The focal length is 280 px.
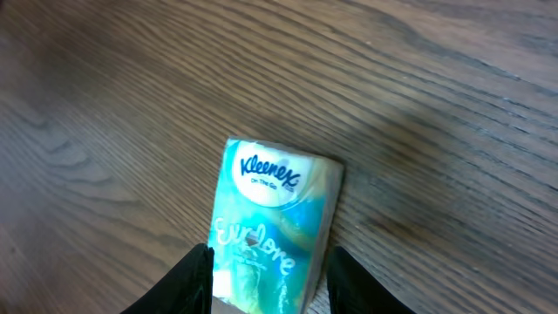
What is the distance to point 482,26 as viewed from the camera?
111mm

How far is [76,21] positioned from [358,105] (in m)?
0.24

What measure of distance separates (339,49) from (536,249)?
112 mm

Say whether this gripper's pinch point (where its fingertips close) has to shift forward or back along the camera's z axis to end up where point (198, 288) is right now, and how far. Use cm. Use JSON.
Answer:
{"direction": "back", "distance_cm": 1.7}

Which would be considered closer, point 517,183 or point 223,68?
point 517,183

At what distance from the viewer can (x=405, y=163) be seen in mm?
122

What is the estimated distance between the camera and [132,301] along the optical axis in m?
0.19

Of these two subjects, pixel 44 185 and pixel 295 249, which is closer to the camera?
pixel 295 249

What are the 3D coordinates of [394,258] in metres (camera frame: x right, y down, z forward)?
(0.051, 0.045, 0.123)

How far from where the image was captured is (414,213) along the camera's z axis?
0.394ft

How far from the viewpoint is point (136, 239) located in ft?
0.63

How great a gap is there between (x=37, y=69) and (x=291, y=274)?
0.29 metres

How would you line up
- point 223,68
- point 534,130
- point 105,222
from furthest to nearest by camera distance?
point 105,222, point 223,68, point 534,130

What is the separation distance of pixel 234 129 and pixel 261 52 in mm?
44

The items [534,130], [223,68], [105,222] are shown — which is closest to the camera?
[534,130]

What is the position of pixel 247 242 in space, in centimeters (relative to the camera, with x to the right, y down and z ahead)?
(-1.3, 3.7, 12.2)

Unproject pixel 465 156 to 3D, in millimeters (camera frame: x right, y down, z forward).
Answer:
(76, 0, 112)

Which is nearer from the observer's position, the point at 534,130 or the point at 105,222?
the point at 534,130

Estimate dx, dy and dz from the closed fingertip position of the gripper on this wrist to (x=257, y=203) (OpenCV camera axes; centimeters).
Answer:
(-0.8, -1.5, 2.5)

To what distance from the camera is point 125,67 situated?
20.0cm

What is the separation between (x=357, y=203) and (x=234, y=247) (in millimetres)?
59

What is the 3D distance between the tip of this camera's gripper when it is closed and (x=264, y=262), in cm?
2.6

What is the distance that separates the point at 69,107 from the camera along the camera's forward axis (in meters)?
0.23

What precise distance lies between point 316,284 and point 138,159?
141 millimetres

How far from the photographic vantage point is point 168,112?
7.14 inches

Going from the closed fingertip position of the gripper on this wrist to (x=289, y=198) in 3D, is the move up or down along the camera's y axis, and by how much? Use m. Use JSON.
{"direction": "up", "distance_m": 0.018}

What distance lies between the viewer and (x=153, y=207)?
18.6cm
